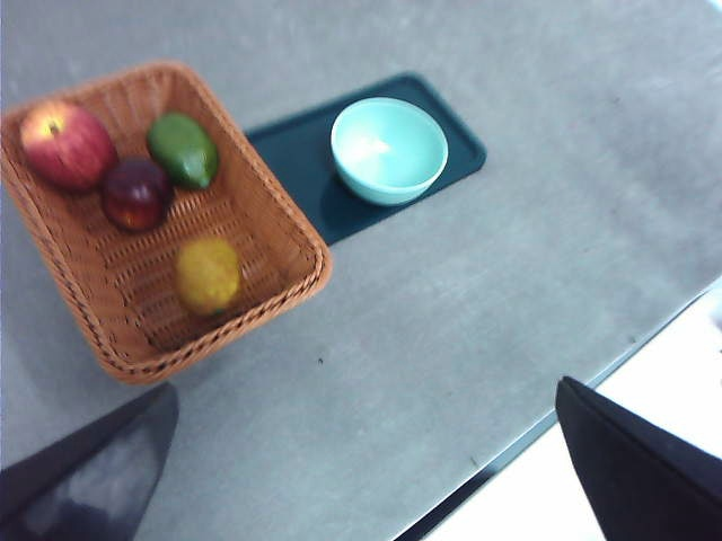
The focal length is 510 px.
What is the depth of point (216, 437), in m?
0.41
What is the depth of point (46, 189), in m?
0.45
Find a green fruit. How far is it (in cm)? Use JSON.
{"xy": [183, 150], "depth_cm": 46.6}
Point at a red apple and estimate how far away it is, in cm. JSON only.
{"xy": [65, 144], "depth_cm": 43.1}
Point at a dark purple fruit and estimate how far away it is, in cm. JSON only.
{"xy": [137, 193], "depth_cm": 43.5}
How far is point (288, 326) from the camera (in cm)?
47.0
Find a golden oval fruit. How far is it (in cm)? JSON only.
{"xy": [209, 274], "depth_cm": 41.9}
